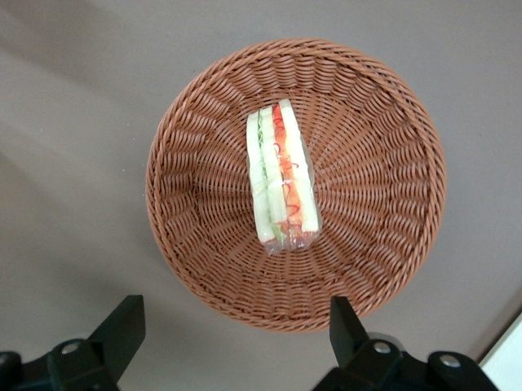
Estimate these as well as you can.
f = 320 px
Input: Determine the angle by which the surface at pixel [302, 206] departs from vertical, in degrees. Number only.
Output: 52
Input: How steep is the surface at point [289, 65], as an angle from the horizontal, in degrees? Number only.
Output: 60
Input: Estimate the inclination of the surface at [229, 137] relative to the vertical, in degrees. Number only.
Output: 84
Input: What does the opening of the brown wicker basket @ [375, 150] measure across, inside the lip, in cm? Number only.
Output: 27
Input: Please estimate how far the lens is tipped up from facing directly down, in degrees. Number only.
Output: 10
